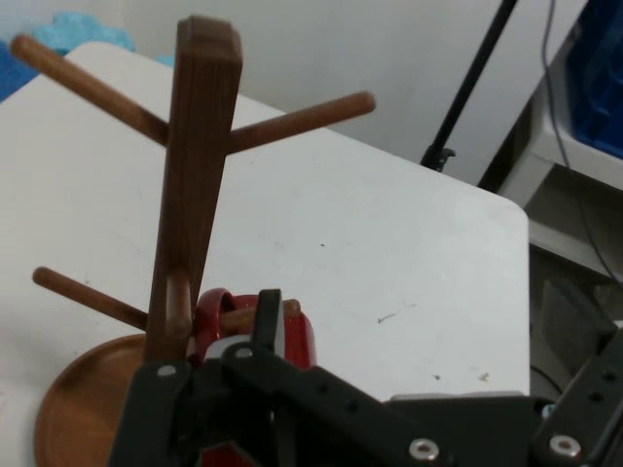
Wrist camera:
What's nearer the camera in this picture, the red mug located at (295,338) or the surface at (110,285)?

red mug located at (295,338)

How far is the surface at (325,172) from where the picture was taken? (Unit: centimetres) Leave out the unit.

67.6

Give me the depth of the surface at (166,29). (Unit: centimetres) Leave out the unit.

110.9

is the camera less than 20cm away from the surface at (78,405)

No

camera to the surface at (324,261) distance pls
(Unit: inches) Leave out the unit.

22.8

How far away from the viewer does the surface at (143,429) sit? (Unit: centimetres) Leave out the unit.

11.0

